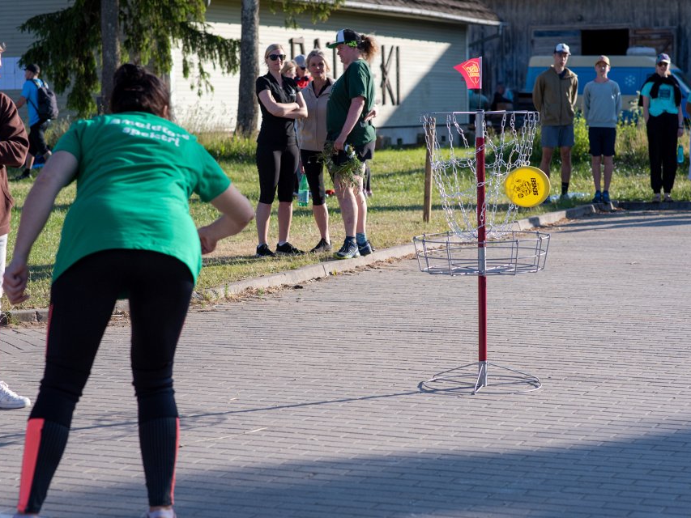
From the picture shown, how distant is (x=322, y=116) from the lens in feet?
38.4

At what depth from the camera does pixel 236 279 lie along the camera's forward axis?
33.6 ft

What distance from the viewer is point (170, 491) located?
13.7 feet

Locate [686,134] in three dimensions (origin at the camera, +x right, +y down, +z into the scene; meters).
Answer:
(6.83, -2.49, 22.43)

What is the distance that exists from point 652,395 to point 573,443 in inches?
43.7

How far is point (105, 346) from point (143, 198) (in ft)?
13.7

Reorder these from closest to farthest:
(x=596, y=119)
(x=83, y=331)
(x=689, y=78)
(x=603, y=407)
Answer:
(x=83, y=331), (x=603, y=407), (x=596, y=119), (x=689, y=78)

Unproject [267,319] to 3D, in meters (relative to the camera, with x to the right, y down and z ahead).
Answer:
(-0.62, 0.48, 8.95)

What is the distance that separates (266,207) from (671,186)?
26.9 feet

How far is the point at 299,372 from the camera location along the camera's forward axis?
7054mm

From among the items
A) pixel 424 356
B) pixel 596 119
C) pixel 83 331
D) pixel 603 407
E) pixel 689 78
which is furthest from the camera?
pixel 689 78

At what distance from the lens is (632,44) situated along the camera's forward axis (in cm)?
3946

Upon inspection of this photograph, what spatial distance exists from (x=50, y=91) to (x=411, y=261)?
472 inches

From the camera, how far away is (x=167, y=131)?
4.22m

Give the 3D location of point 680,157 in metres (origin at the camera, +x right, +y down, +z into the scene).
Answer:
(5.60, -1.70, 18.69)

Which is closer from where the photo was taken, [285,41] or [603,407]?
[603,407]

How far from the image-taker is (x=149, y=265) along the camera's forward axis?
157 inches

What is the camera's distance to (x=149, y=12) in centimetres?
2333

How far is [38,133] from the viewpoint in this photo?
2148 centimetres

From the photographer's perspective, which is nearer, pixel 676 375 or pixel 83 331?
pixel 83 331

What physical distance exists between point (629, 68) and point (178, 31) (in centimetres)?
1574

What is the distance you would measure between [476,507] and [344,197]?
6.86 m
